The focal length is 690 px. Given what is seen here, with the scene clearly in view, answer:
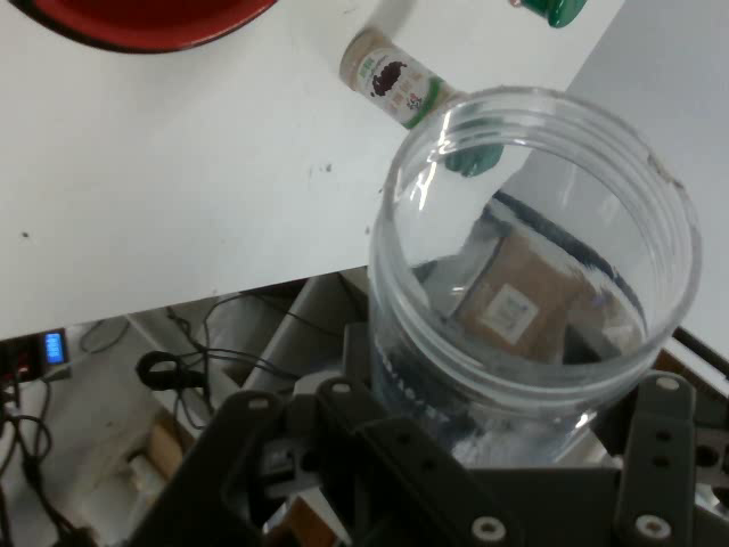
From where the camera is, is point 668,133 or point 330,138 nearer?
point 330,138

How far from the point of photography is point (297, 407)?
0.480 feet

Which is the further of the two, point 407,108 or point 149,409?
point 149,409

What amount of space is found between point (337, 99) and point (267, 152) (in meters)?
0.06

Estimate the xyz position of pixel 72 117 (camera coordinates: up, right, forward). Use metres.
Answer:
(0.065, -0.124, 0.294)

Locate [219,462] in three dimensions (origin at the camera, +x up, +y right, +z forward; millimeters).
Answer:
(-32, -25, 118)

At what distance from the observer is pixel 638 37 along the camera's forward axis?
0.96 meters

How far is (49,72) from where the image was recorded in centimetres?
27.2

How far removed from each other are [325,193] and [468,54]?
161 mm

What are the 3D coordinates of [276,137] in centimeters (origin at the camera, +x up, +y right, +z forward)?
(8.1, -5.3, 41.2)

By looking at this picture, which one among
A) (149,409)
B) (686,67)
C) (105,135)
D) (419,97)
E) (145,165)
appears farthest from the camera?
(149,409)

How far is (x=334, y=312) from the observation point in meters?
1.38

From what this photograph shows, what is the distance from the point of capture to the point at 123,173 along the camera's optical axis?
1.102 ft

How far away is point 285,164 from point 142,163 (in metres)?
0.12

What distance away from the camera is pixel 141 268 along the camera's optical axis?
394mm

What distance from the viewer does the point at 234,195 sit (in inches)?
16.41

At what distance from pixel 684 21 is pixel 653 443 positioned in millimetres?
968

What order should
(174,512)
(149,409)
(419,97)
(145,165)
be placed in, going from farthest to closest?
1. (149,409)
2. (419,97)
3. (145,165)
4. (174,512)

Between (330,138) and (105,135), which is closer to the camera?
(105,135)

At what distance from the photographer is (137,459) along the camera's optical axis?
67.30 inches

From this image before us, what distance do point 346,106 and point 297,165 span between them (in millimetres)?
50

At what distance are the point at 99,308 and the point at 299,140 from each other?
15.5 centimetres

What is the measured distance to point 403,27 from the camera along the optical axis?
17.44 inches
